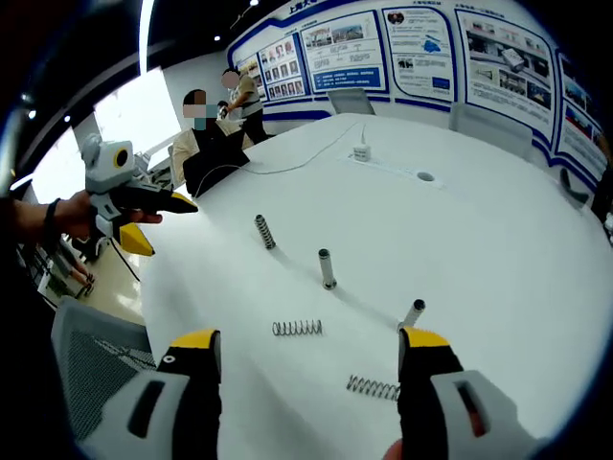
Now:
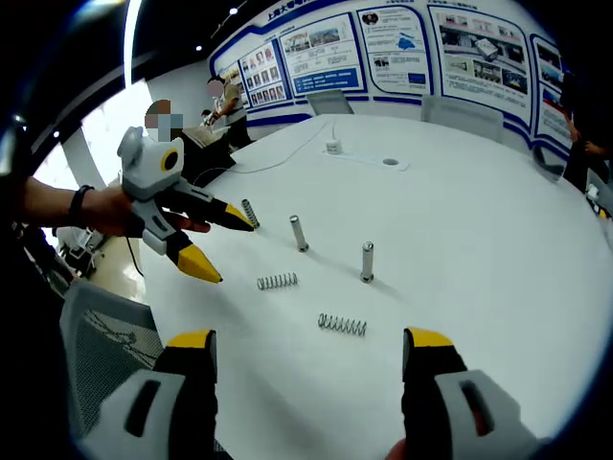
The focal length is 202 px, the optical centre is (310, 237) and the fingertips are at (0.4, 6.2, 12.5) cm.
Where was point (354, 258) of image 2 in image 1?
[390, 301]
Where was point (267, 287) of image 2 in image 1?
[284, 334]
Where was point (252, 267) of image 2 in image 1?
[265, 301]
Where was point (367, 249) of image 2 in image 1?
[417, 308]
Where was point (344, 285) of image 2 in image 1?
[376, 336]
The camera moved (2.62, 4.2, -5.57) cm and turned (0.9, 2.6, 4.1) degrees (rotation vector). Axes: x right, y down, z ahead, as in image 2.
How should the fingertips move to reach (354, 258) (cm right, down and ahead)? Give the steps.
In image 1: (390, 301)
Lens distortion: too large to triangulate
Depth by eye ≈ 26.6 cm
Right of the camera ≈ 6.0 cm
Down from the camera ≈ 2.8 cm
From the fingertips = (right, down, depth) - fingertips = (6.0, 2.8, 26.6) - (0.4, 6.2, 12.5) = (5.6, -3.4, 14.1) cm
Is that point where the fingertips would close? no
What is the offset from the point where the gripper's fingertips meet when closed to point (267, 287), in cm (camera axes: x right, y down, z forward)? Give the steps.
In image 1: (284, 334)
Lens distortion: too large to triangulate
Depth by eye ≈ 25.7 cm
Right of the camera ≈ -5.7 cm
Down from the camera ≈ 6.7 cm
From the fingertips = (right, down, depth) - fingertips = (-5.7, 6.7, 25.7) - (0.4, 6.2, 12.5) = (-6.1, 0.5, 13.2) cm
Is that point where the fingertips would close? no
